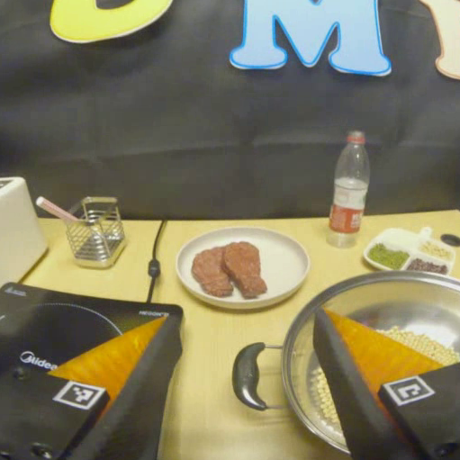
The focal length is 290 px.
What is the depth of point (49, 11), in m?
0.418
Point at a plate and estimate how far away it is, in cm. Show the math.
Location: (285, 264)
Edges: (175, 267), (309, 267)
Size in the image = 309 − 175 = 134 px
Real size ≈ 21.4 cm
Depth = focal length × real size / size in the image = 290 × 21.4 / 134 = 46.3 cm
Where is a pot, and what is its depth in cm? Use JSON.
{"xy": [425, 302], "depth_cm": 31.0}
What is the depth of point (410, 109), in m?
0.556
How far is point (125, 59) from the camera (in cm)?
50.4
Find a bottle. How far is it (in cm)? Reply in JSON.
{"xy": [353, 169], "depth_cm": 46.6}
